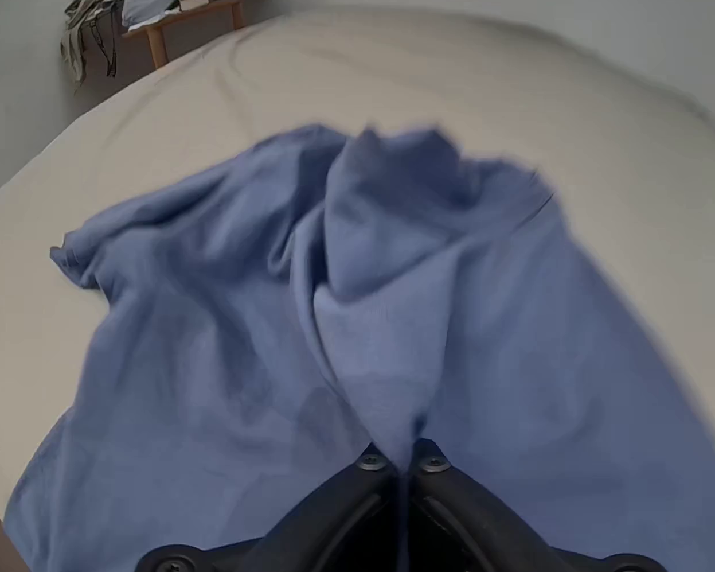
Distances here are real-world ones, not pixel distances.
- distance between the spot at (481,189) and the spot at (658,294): 149 mm
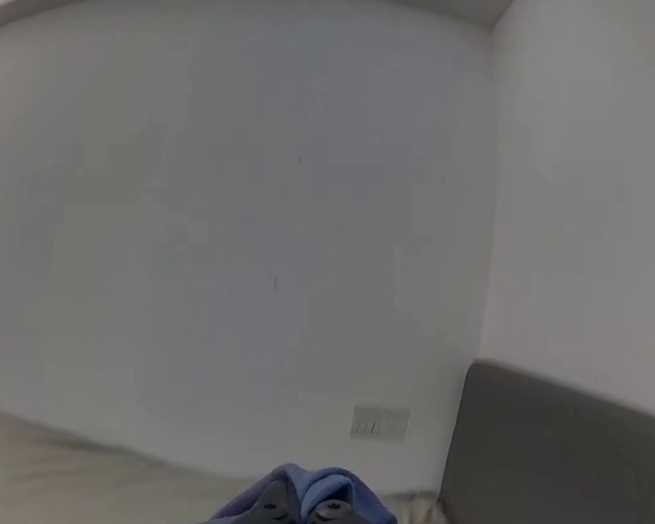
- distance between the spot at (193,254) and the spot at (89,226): 395 mm
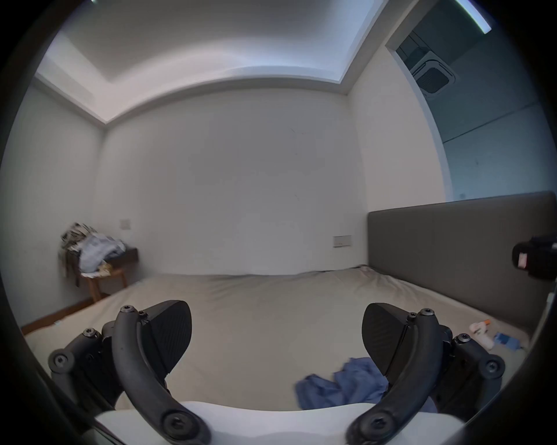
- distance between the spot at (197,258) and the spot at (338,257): 1220 mm
